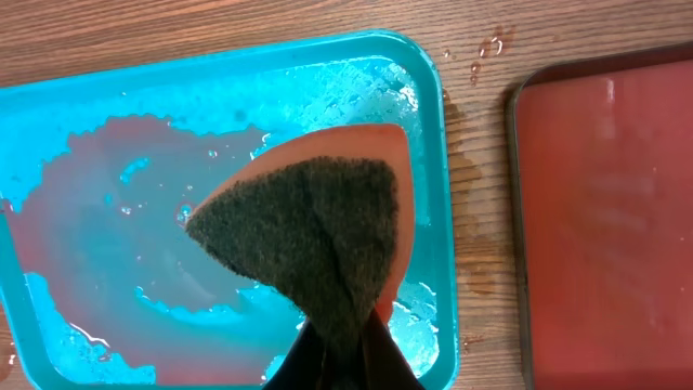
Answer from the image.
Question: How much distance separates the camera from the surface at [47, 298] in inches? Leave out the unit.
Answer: 13.2

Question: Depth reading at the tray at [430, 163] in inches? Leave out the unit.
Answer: 10.4

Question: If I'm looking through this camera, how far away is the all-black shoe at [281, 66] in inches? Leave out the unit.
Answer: Not in the image.

